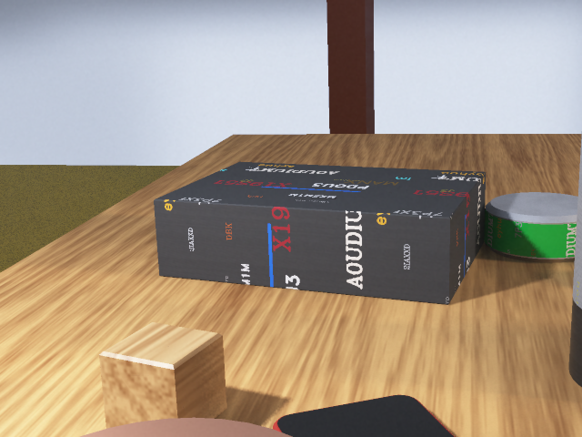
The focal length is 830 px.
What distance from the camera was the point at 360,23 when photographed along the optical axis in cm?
281.0

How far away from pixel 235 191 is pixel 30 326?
0.569 ft

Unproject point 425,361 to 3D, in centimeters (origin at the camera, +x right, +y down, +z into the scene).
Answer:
(7.2, 7.7, 44.5)

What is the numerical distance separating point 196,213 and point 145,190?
322 millimetres

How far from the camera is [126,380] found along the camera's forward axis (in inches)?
14.49

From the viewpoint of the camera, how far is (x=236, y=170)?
678 millimetres

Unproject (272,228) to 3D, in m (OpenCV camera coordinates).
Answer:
(-0.013, 0.007, 0.558)

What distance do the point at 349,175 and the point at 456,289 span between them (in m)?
0.142

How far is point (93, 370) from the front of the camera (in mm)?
449

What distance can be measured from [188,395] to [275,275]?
8.12 inches

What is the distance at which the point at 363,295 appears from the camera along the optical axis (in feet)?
1.790

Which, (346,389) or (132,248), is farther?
(132,248)

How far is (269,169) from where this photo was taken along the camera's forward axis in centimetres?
67.7

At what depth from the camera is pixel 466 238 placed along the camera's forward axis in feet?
1.877

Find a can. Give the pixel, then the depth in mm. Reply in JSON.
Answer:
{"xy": [532, 227], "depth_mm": 595}

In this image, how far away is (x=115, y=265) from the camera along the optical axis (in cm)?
63.1

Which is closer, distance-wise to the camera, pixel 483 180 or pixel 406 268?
pixel 406 268

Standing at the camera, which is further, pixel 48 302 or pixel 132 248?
pixel 132 248
